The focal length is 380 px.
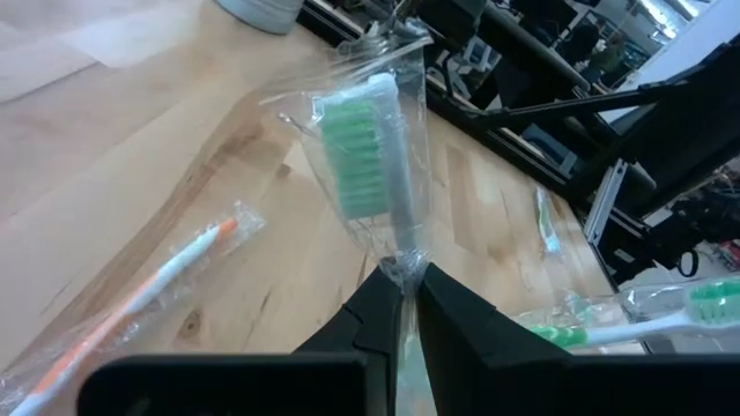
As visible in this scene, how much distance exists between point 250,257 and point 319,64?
335 mm

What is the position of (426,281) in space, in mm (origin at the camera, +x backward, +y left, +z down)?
(-92, -13, 17)

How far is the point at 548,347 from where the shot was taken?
0.202 ft

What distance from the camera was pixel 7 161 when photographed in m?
0.182

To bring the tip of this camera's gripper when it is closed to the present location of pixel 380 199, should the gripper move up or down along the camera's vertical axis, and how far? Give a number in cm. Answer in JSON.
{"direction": "up", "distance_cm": 2.3}

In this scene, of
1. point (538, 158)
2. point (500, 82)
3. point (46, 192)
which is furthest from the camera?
point (500, 82)

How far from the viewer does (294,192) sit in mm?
283

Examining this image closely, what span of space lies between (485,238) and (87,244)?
13.41 inches

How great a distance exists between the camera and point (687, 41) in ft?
11.032

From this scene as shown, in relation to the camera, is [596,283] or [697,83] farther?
[697,83]

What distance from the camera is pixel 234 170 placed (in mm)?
263

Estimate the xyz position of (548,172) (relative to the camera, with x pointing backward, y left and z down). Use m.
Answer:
(-0.650, -0.306, -0.068)

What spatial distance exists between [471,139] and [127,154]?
0.495 metres

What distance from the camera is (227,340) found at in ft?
0.596

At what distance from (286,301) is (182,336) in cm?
5.8

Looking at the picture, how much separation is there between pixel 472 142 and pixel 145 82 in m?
0.454

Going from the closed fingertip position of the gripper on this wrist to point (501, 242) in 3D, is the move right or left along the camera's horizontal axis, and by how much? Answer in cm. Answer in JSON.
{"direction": "right", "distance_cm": 13.2}

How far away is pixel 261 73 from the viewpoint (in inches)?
14.84

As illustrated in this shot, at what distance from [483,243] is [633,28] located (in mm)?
4734

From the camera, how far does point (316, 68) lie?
46.0cm

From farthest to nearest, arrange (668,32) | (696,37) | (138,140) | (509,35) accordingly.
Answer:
(668,32)
(696,37)
(509,35)
(138,140)

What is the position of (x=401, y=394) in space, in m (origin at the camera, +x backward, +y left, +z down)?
(-0.214, -0.017, 0.105)

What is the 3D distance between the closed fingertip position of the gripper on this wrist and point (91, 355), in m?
0.131

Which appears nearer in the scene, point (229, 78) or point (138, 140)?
point (138, 140)

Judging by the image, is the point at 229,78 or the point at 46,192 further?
the point at 229,78

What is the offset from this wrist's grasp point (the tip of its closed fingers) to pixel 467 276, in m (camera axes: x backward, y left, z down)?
(-0.224, -0.074, 0.039)

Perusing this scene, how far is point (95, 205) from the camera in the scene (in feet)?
0.627
